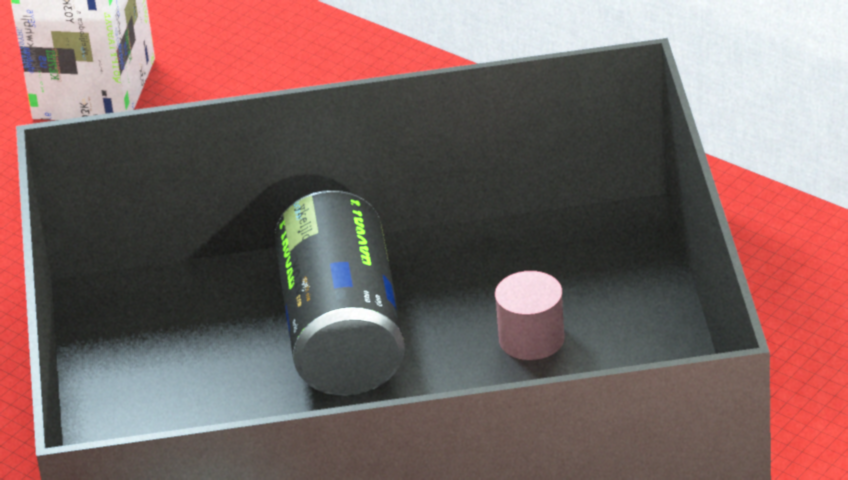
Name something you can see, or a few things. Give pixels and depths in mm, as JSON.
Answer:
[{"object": "can", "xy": [338, 293], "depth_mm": 2001}]

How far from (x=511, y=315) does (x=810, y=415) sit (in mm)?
186

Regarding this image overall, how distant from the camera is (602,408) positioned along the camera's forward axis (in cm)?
186.5

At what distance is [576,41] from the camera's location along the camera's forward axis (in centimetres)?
275.0

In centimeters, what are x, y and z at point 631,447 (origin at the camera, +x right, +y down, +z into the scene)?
(11.4, 11.4, 188.5)

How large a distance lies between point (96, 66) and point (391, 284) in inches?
12.14

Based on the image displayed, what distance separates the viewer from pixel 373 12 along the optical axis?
289.3 centimetres

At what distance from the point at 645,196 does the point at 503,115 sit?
117 mm

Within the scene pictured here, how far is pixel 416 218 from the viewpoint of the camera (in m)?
2.144

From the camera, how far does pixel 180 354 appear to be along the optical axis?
81.50 inches

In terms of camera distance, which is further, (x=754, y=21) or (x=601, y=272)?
(x=754, y=21)

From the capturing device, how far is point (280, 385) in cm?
204.1

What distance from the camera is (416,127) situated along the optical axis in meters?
2.100

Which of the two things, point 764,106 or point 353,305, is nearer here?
point 353,305

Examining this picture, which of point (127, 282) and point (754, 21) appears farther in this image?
point (754, 21)

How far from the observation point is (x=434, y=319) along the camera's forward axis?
81.83 inches

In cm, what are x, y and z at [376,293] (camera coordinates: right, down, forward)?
(-2.8, 3.1, 200.9)

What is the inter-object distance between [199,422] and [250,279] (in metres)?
0.133
